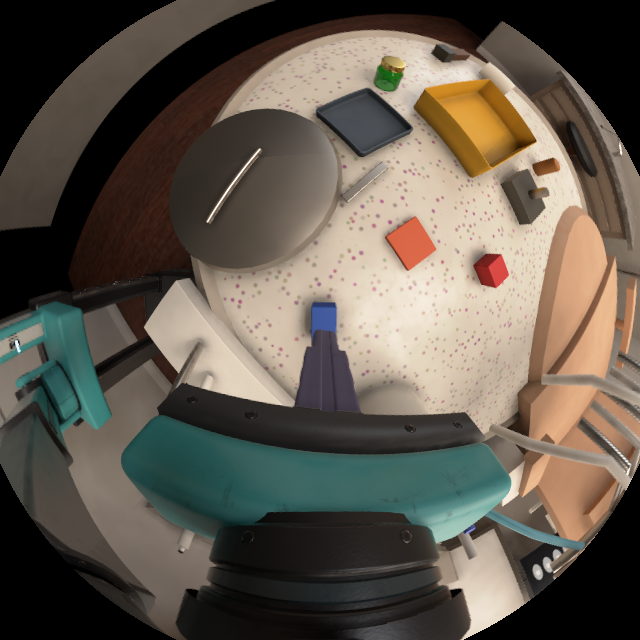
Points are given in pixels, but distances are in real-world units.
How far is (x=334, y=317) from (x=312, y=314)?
0.039 m

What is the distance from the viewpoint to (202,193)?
32.1cm

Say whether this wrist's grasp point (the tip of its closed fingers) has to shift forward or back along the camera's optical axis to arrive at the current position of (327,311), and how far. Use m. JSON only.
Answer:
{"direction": "forward", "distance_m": 0.160}

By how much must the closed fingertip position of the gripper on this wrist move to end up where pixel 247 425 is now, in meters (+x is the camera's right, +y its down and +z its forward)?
(-0.028, 0.013, -0.146)

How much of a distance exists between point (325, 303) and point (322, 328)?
0.163 feet

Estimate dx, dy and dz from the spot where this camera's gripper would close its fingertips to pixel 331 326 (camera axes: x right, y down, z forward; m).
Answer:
(0.017, -0.010, 0.167)

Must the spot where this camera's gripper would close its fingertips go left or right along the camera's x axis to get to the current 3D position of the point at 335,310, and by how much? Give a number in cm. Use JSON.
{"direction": "right", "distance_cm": 2.3}

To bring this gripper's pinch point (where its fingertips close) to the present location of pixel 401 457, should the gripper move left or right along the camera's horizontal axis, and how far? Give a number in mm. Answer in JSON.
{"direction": "right", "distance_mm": 22}

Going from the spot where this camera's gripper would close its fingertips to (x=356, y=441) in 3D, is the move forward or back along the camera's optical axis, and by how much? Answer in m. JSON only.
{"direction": "back", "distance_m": 0.147}

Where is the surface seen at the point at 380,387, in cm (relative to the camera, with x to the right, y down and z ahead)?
(13.7, 15.3, 44.8)

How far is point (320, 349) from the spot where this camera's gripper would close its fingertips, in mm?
51

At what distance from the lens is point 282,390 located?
446 mm

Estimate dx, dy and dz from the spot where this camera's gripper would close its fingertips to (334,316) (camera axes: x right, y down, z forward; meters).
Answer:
(0.022, -0.027, 0.162)

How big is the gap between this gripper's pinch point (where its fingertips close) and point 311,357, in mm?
67

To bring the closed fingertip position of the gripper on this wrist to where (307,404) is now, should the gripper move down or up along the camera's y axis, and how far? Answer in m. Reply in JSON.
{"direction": "down", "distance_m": 0.018}

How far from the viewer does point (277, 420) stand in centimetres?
6.6

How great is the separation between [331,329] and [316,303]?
57mm

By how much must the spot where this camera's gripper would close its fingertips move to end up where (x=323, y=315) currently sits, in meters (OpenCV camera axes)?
(0.002, -0.029, 0.162)

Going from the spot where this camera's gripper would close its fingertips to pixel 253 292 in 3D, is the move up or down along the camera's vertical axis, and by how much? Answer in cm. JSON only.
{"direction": "up", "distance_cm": 7.6}

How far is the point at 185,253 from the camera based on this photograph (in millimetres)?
1121
